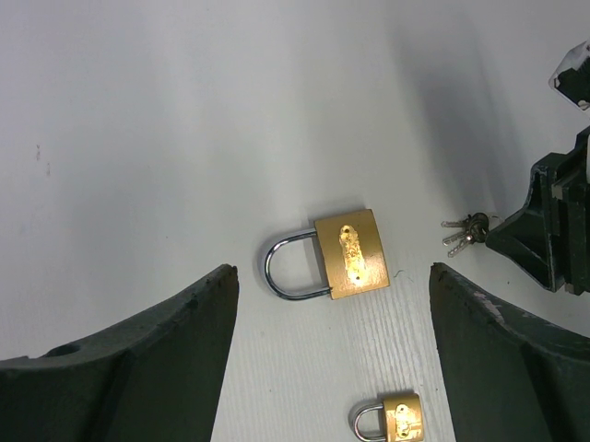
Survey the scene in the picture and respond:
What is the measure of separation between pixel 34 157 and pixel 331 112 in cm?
24.5

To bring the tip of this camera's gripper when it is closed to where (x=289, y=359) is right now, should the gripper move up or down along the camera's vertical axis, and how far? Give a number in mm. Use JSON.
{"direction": "down", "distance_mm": 94}

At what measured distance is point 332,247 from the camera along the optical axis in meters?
0.322

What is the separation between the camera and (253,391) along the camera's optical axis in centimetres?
32.5

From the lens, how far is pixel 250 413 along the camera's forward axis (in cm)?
32.3

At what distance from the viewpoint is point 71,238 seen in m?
0.335

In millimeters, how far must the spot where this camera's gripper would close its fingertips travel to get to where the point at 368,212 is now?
189

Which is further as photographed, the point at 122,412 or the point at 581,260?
the point at 581,260

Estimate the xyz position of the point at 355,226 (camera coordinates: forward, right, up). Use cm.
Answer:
(32.6, 5.0, -0.4)

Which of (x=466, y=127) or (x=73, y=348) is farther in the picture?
(x=466, y=127)

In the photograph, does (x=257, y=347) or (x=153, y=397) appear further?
(x=257, y=347)

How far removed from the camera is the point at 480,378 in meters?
0.092

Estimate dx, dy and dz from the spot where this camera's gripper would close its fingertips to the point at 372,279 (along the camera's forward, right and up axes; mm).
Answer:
(173, 50, -29)

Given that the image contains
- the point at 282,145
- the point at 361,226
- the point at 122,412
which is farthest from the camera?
the point at 282,145

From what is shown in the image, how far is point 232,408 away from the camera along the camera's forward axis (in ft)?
1.059

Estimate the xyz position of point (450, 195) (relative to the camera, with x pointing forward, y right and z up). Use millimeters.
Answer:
(347, 140, 23)

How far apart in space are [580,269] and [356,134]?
203mm

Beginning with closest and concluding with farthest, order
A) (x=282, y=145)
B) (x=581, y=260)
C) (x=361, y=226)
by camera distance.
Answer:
(x=581, y=260) → (x=361, y=226) → (x=282, y=145)

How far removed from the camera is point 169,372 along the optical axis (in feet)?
0.299

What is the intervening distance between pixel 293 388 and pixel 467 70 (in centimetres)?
32.6

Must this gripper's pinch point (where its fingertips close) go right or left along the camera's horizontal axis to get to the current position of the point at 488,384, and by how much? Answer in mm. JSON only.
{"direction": "right", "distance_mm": 30}

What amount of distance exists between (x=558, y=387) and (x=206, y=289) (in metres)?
0.090

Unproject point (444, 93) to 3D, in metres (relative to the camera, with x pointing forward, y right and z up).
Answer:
(0.357, 0.139, 0.119)

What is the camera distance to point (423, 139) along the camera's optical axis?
35.2 centimetres

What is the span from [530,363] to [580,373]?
0.014 meters

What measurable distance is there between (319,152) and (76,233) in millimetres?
207

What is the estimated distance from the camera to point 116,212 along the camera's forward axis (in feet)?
1.110
